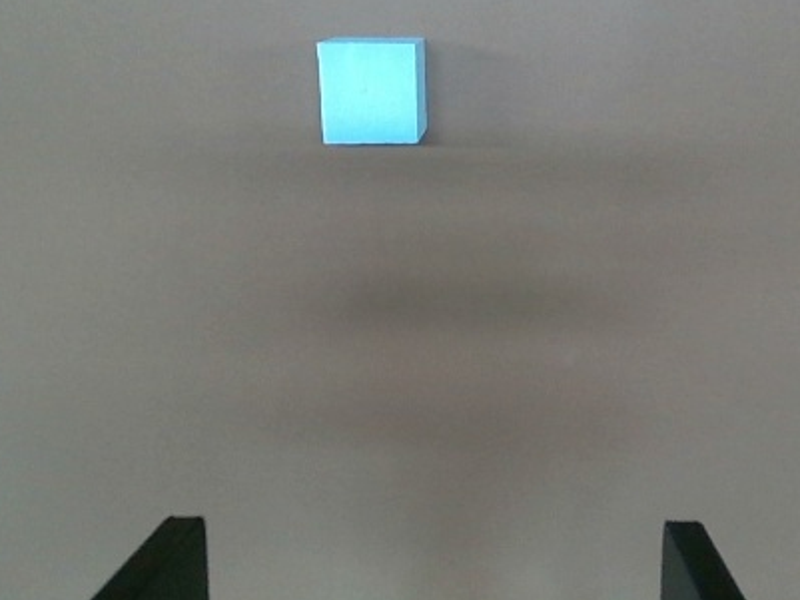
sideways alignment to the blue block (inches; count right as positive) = -2.4
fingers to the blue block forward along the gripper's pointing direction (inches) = 12.7
